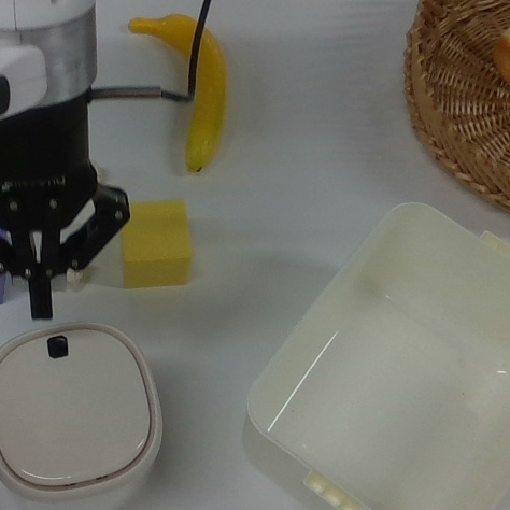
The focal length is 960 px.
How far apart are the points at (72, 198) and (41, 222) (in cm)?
2.7
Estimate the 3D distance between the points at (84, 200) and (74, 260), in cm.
4.8
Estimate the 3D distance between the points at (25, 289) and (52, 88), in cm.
17.5
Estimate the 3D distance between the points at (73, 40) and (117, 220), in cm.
13.8
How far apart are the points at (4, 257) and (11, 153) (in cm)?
10.3
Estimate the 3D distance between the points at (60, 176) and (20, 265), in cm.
8.8
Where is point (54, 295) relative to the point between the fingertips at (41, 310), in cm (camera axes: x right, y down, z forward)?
1.1, -1.1, -1.6
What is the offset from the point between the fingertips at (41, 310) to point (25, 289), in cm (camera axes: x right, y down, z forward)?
-0.9, -1.5, -2.0
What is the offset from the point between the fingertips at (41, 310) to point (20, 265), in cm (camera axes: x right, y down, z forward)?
-1.0, -3.3, -4.1
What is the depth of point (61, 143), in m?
0.570
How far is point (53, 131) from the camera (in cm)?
56.3
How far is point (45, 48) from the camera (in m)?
0.523
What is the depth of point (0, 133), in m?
0.561
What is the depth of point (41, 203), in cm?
61.8
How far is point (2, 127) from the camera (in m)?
0.557
